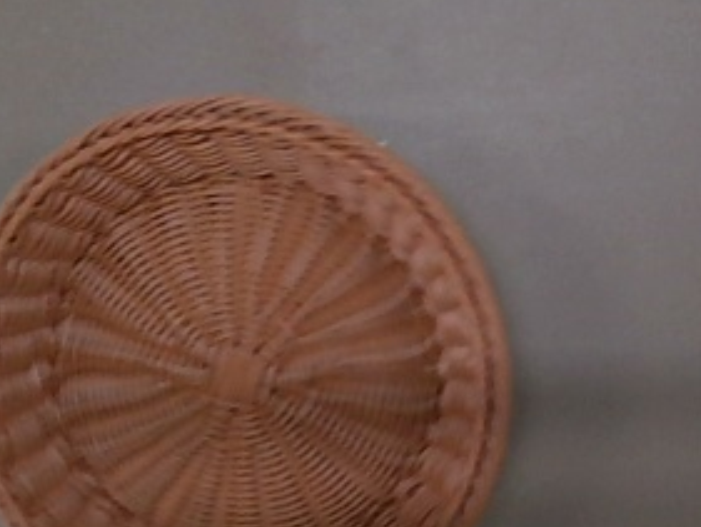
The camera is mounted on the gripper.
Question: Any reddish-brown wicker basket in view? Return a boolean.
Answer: True

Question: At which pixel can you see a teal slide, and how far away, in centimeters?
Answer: Not found

